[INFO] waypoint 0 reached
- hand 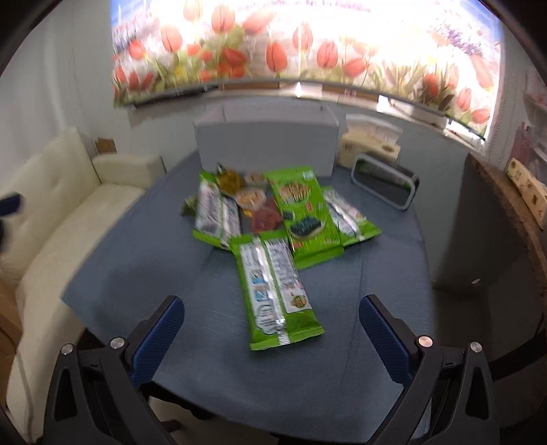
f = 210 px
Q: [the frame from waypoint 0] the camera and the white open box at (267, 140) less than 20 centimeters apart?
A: no
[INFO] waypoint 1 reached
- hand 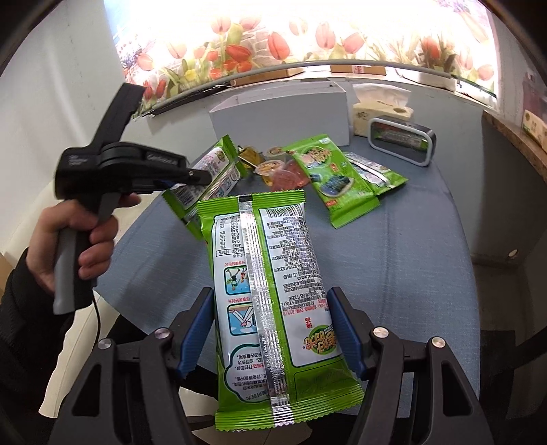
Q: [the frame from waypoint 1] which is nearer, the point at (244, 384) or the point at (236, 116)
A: point at (244, 384)
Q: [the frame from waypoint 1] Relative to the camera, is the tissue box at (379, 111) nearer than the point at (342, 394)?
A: no
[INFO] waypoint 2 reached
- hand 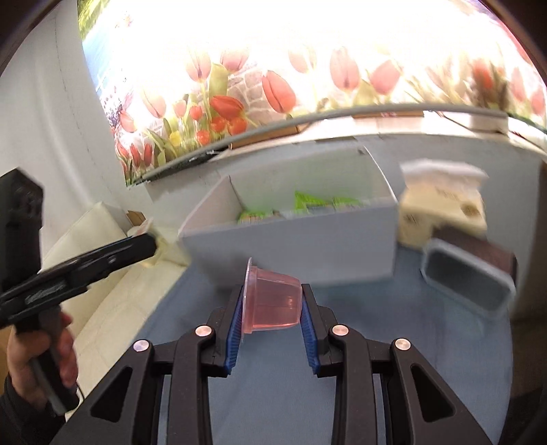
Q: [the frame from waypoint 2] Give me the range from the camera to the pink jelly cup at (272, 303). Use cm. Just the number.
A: 9.8
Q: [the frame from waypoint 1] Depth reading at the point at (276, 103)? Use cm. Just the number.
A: 35.3
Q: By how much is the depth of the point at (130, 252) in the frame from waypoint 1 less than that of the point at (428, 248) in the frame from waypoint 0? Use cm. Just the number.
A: 40.7
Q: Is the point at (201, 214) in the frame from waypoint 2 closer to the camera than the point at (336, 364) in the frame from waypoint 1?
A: no
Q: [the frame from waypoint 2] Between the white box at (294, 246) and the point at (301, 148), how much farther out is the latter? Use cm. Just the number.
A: 20.2
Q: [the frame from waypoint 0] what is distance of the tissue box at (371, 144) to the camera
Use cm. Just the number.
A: 38.7
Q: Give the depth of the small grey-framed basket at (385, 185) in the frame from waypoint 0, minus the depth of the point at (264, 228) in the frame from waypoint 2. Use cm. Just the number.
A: 11.6
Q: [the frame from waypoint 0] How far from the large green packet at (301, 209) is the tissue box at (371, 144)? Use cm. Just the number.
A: 25.7
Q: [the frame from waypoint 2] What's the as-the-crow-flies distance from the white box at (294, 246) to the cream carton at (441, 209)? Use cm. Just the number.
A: 20.4
